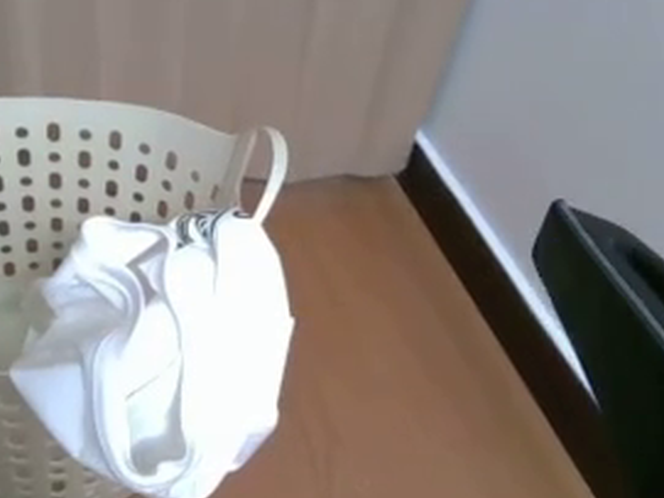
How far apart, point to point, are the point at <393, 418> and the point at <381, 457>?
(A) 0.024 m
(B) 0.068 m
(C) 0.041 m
(B)
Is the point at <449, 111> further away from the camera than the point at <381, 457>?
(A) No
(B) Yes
(B)
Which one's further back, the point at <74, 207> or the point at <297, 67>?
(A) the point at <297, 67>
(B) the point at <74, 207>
(A)
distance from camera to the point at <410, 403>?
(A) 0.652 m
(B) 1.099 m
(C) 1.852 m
(B)
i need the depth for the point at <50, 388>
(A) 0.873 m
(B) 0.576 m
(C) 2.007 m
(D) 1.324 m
(B)
